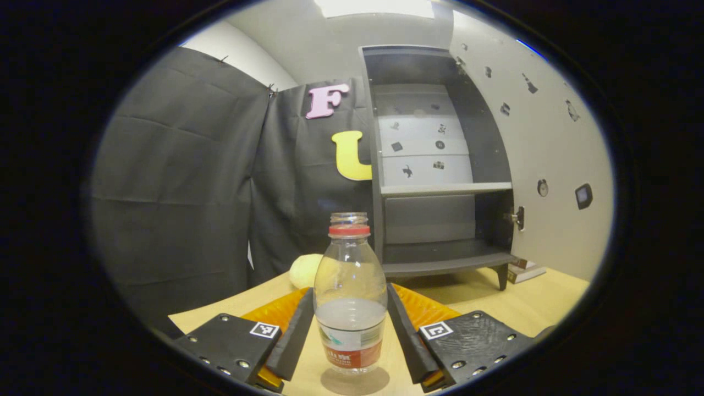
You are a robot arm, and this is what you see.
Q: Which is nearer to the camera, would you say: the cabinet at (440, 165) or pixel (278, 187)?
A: The cabinet at (440, 165).
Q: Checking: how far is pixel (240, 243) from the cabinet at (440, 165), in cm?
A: Approx. 104.2 centimeters.
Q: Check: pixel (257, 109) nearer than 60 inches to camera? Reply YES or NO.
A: YES.
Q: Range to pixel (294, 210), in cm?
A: Approx. 90.5 centimeters.
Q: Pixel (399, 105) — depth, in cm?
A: Approx. 67.9 centimeters.
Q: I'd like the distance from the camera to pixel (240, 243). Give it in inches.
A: Approx. 30.5 inches.
